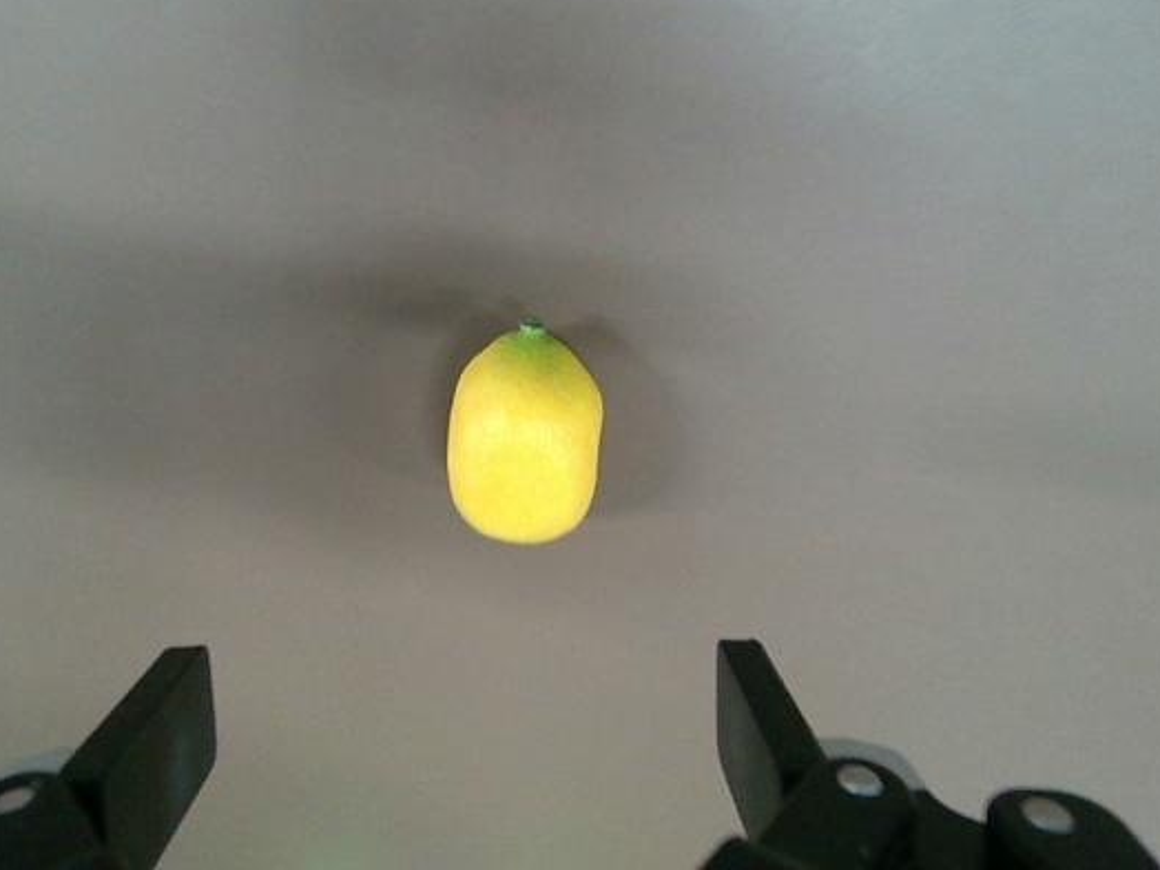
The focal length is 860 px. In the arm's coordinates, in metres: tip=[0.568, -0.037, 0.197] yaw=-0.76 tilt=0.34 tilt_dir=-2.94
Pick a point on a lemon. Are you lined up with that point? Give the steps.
Lemon: pixel (525, 417)
Where the gripper would land: (584, 311)
Error right in the image ≈ -0.013 m
Error up in the image ≈ -0.018 m
Image right, in the arm's axes = (cos(yaw), sin(yaw)) = (cos(-0.76), sin(-0.76)) = (0.725, -0.689)
Image up, in the arm's axes = (-sin(yaw), cos(yaw)) = (0.689, 0.725)
Move = error right × image right + error up × image up = -0.013 × (0.725, -0.689) + (-0.018) × (0.689, 0.725) = (-0.022, -0.004) m
New position = tip + move = (0.568, -0.037) + (-0.022, -0.004) = (0.546, -0.041) m
Distance to move = √((-0.022)² + (-0.004)²) = 0.022 m
Lined up (within 0.02 m)? 0.022 ≥ 0.02, so no
